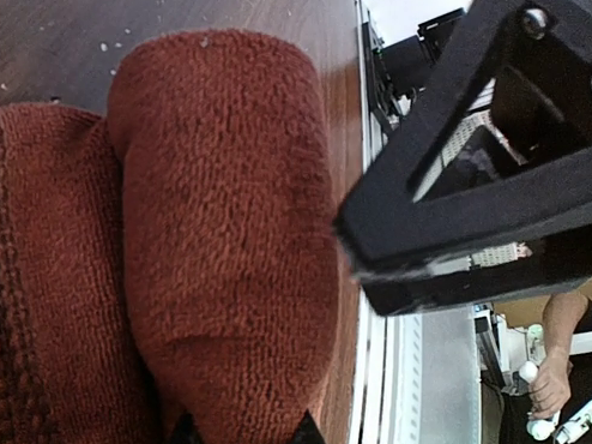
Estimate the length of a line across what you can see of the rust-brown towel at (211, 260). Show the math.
Physical size ≈ 4.5 cm
Endpoints: (125, 269), (334, 248)
Size in the image = sqrt((334 - 125)^2 + (269 - 248)^2) = 210 px
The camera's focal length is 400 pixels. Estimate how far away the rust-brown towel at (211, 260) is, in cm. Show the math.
Distance = focal length * physical size / size in the image = 400 * 4.5 / 210 = 8.6 cm
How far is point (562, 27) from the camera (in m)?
0.061
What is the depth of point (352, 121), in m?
0.320
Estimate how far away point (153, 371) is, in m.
0.081
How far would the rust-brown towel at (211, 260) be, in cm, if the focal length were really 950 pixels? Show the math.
Distance = focal length * physical size / size in the image = 950 * 4.5 / 210 = 20.4 cm
